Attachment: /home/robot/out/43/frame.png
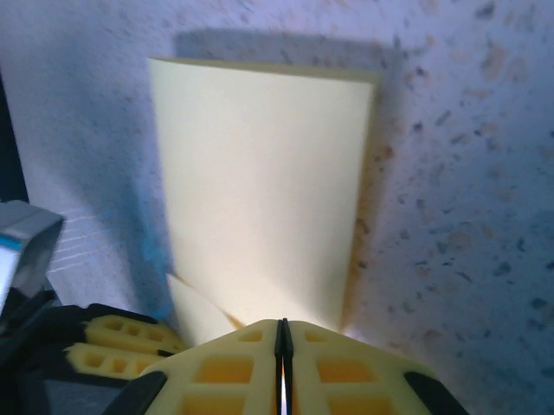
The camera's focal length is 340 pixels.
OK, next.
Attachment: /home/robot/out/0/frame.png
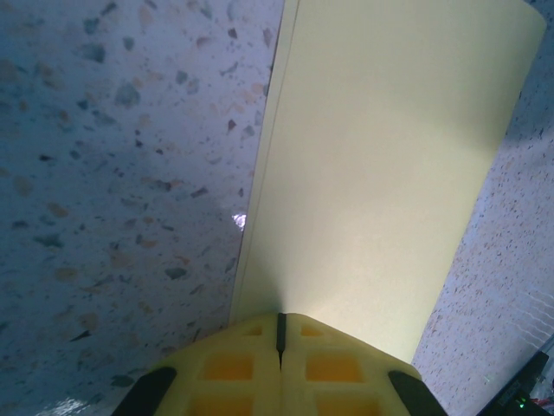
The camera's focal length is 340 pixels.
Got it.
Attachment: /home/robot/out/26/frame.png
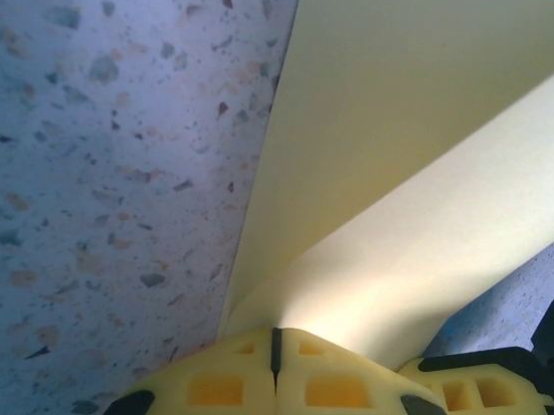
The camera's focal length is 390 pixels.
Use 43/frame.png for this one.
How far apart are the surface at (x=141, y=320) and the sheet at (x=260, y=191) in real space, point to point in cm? 13.9 centimeters
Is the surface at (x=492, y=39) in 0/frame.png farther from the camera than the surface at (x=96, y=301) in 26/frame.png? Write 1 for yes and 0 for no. 1
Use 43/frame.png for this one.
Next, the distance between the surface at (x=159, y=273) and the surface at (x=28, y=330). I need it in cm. 6.5 centimeters
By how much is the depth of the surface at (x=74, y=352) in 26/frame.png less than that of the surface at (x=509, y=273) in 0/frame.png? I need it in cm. 14.8 centimeters
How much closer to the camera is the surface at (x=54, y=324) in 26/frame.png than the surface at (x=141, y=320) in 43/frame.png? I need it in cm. 13.6 centimeters
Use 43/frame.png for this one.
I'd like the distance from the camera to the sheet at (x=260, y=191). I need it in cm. 10.2 centimeters
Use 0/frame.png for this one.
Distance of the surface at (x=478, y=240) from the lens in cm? 16.0 centimeters
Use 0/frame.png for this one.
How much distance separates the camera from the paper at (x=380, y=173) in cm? 9.6 centimeters
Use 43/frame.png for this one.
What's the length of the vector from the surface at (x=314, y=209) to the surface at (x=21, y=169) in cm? 62.4 centimeters
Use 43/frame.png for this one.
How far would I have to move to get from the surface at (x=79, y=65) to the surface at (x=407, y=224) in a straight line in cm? 23.8 centimeters
